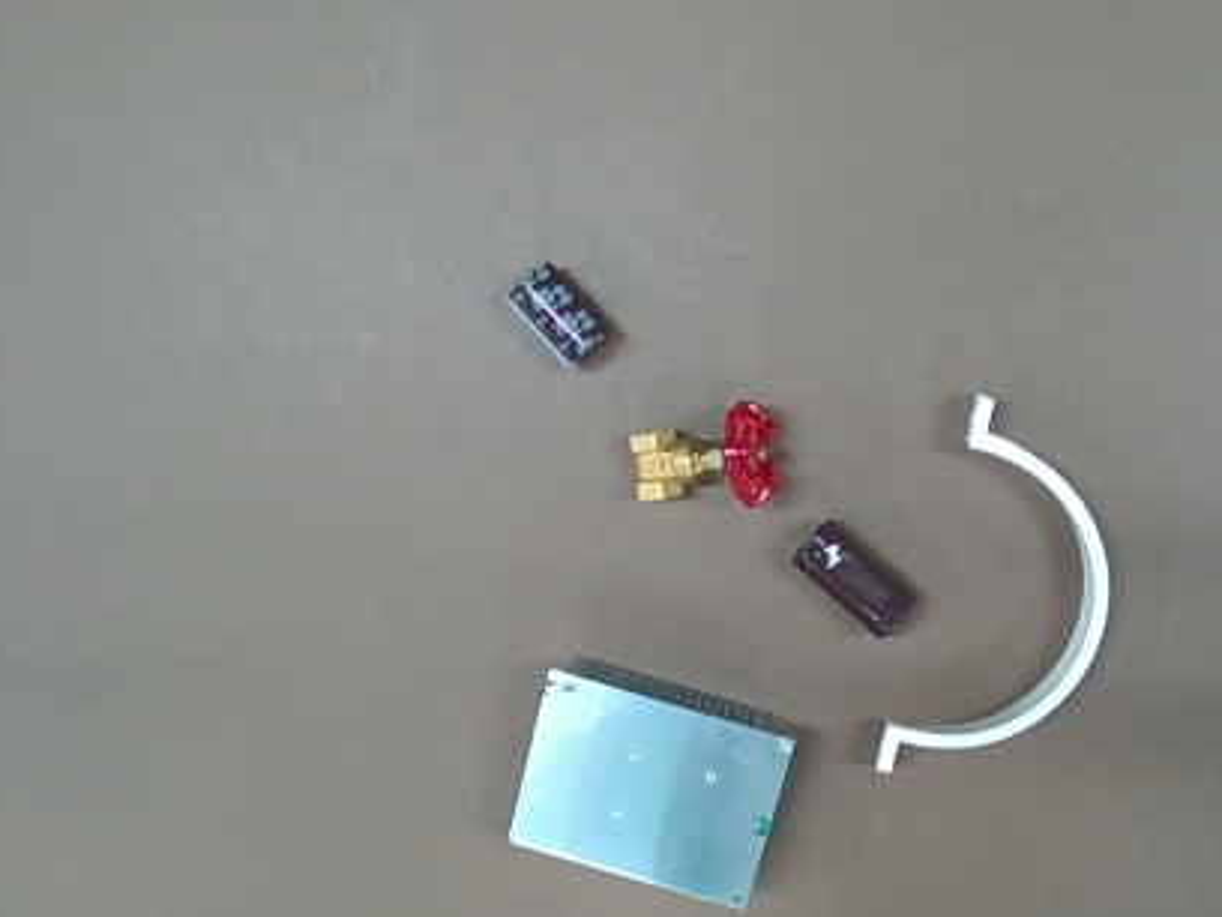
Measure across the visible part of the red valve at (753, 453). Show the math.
Physical size ~ 5.1 cm
Endpoints: (753, 403), (753, 507)
Apparent size = 507 - 403 = 104 px
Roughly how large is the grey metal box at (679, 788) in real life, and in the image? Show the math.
Physical size ~ 13.0 cm
Endpoints: (531, 745), (775, 817)
Apparent size = sqrt((775 - 531)**2 + (817 - 745)**2) = 254 px
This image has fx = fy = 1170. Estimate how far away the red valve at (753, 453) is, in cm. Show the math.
Distance = focal length * physical size / apparent size = 1170 * 5.1 / 104 = 57.4 cm
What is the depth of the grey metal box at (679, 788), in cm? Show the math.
Distance = focal length * physical size / apparent size = 1170 * 13.0 / 254 = 59.9 cm
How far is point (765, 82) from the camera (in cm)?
56.6
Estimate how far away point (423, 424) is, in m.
0.608
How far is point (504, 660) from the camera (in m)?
0.629
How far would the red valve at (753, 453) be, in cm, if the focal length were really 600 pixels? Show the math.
Distance = focal length * physical size / apparent size = 600 * 5.1 / 104 = 29.4 cm
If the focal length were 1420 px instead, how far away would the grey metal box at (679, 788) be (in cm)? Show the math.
Distance = focal length * physical size / apparent size = 1420 * 13.0 / 254 = 72.7 cm
